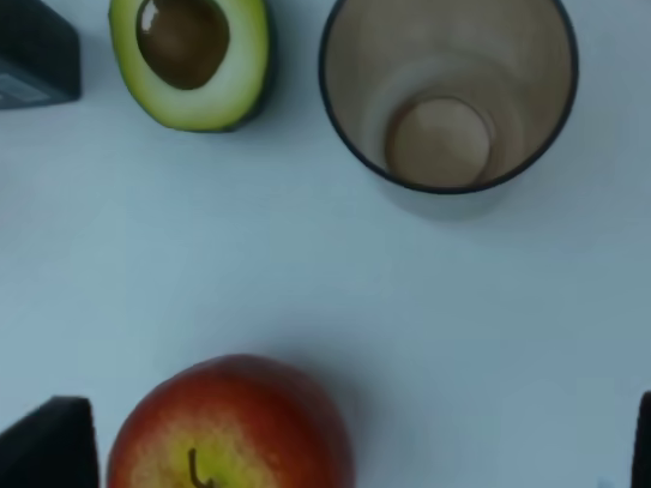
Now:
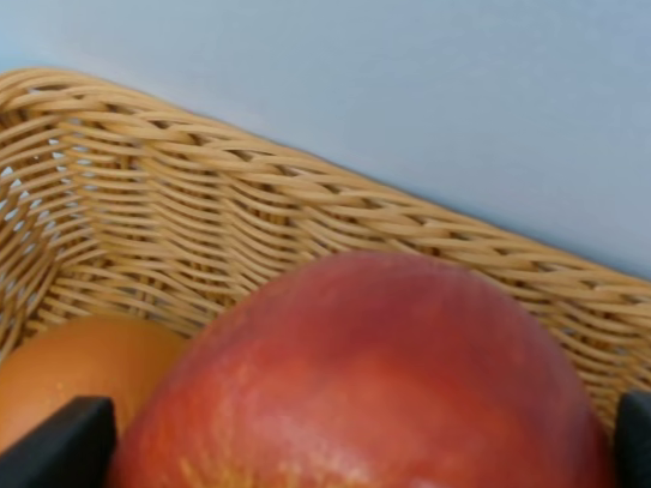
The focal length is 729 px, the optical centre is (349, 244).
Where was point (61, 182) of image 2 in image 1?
out of view
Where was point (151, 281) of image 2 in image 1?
out of view
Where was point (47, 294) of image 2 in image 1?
out of view
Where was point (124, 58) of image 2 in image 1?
out of view
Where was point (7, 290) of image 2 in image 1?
out of view
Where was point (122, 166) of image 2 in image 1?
out of view
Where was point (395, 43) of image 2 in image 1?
out of view
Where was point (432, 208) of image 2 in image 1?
out of view
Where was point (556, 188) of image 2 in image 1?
out of view
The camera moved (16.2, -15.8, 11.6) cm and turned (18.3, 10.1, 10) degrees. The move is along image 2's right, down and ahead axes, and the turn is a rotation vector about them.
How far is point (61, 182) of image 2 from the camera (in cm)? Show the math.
Same point in image 1: out of view, so can't triangulate
Depth ≈ 22.3 cm
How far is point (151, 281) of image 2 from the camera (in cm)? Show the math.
Same point in image 1: out of view, so can't triangulate
Depth ≈ 24.4 cm
